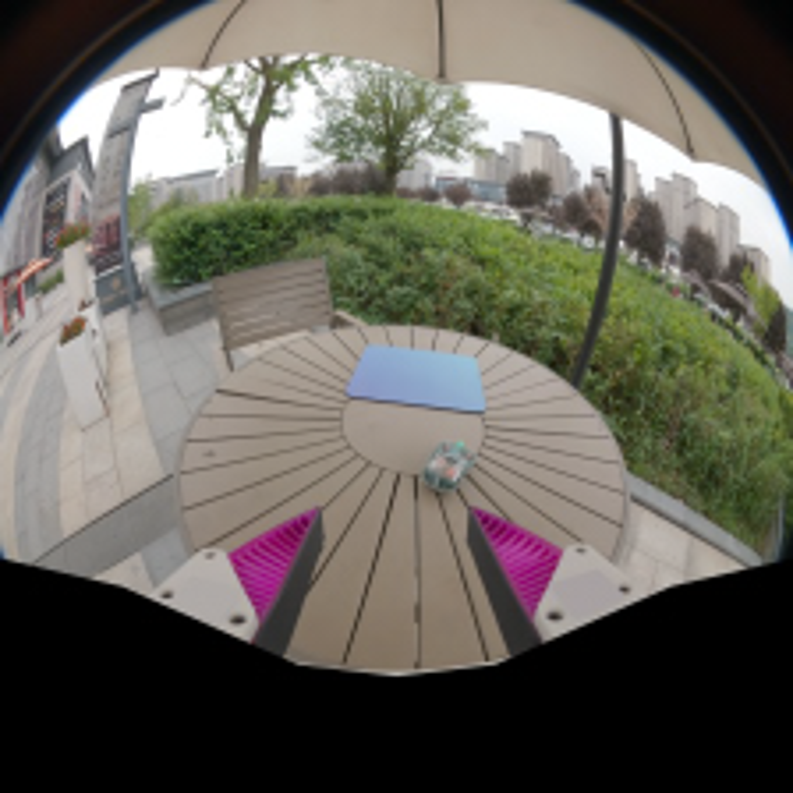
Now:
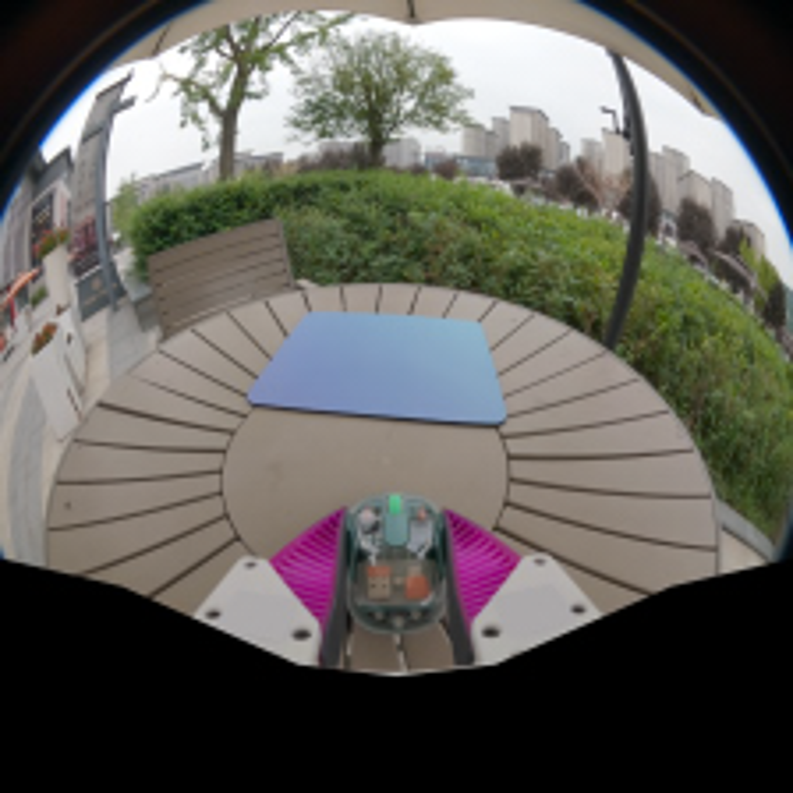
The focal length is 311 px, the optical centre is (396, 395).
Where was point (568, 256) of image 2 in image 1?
[559, 296]
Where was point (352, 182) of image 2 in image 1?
[369, 210]
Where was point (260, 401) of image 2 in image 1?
[354, 395]
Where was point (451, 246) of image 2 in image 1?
[458, 283]
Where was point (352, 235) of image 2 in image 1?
[370, 264]
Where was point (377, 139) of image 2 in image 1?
[392, 166]
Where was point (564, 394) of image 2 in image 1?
[522, 401]
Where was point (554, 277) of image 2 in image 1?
[544, 315]
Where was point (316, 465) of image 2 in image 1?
[392, 426]
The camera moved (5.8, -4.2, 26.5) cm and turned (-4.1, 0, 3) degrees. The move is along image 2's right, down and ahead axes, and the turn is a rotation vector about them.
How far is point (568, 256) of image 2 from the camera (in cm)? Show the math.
Same point in image 1: (559, 296)
Lens distortion: too large to triangulate
Estimated depth ≈ 131.0 cm
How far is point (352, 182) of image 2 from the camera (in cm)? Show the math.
Same point in image 1: (369, 210)
Lens distortion: too large to triangulate
Estimated depth ≈ 293.2 cm
